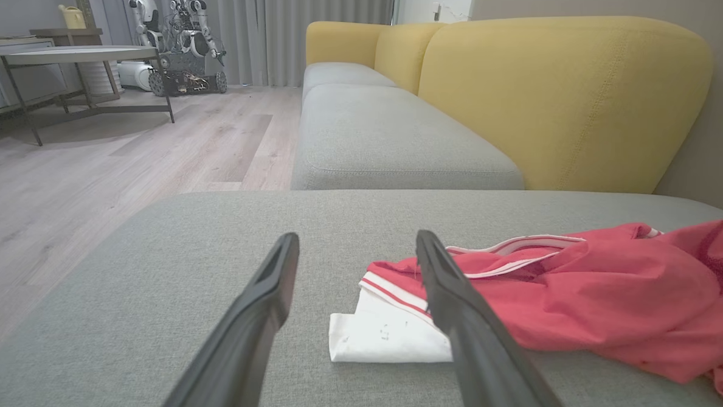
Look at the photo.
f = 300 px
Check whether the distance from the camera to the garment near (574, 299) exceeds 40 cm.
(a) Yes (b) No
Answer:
(b) No
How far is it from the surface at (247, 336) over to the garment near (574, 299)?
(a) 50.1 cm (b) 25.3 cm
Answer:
(b) 25.3 cm
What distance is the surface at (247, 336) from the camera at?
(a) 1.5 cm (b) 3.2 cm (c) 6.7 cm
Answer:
(c) 6.7 cm
